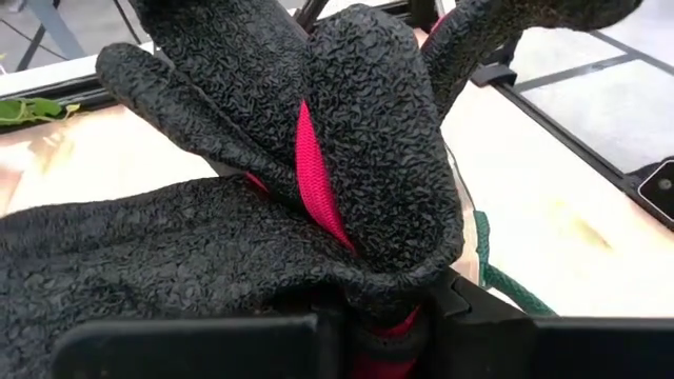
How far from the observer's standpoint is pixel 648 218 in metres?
0.30

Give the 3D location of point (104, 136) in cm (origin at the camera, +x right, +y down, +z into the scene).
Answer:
(-30.6, -7.3, 44.0)

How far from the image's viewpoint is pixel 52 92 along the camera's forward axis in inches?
18.97

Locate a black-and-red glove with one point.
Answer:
[316,167]

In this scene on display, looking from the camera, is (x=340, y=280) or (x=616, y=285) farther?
(x=616, y=285)

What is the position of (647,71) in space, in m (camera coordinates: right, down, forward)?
(1.751, -0.693, 1.924)

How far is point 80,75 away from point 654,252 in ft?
2.41

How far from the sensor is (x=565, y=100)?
1.81 meters

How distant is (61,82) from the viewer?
0.49 meters

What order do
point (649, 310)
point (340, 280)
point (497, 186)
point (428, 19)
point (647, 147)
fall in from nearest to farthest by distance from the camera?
point (340, 280) → point (649, 310) → point (497, 186) → point (428, 19) → point (647, 147)

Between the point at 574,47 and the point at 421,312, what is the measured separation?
2.70 meters

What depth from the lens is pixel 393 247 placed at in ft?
0.23

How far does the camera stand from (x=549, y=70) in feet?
6.55

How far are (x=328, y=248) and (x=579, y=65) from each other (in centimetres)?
251.4

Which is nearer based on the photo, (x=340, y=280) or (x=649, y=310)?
(x=340, y=280)

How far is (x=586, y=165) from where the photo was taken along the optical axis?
13.73 inches

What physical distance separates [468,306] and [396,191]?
0.97 inches

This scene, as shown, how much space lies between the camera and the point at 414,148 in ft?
0.20
